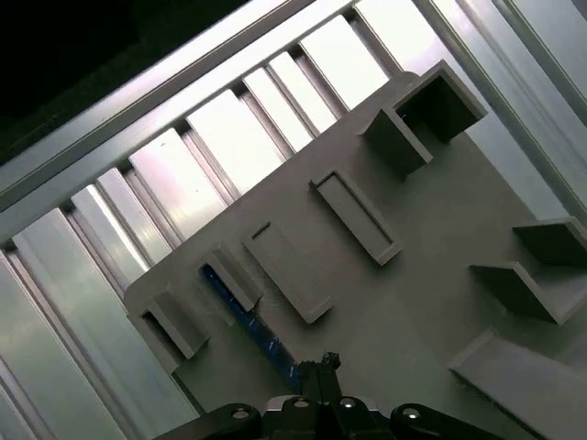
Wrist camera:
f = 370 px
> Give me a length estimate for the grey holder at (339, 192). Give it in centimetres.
close to 5.4 cm
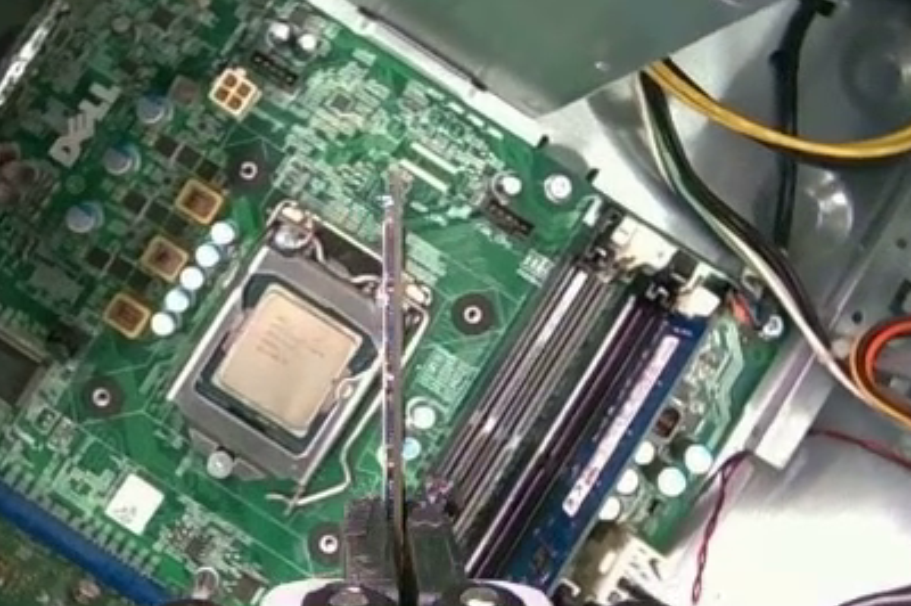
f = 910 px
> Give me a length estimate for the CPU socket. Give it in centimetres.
close to 6.7 cm
